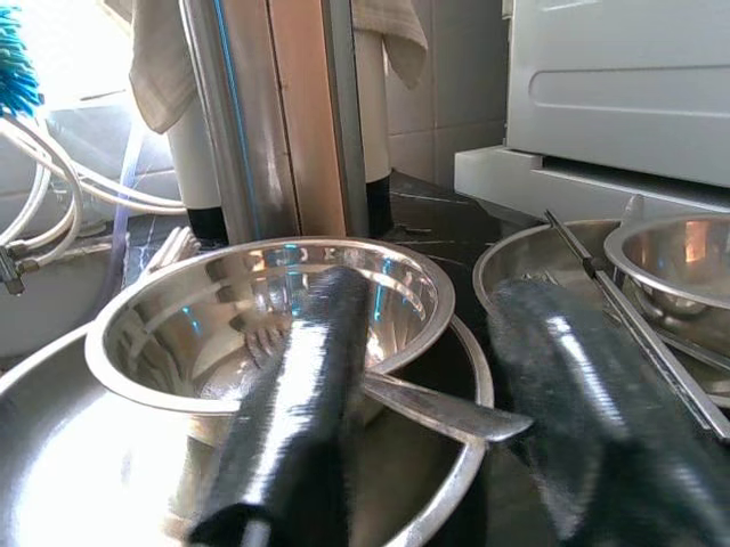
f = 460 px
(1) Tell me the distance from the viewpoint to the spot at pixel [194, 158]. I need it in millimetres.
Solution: around 404 millimetres
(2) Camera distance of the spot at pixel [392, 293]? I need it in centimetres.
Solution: around 21.3 centimetres
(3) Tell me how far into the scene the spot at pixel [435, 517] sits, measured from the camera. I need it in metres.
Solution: around 0.105 metres
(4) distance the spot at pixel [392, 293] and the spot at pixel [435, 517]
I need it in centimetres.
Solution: around 11.8 centimetres
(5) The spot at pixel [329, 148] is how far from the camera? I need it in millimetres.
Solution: around 319 millimetres
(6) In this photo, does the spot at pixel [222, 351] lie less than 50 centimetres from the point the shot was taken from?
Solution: yes
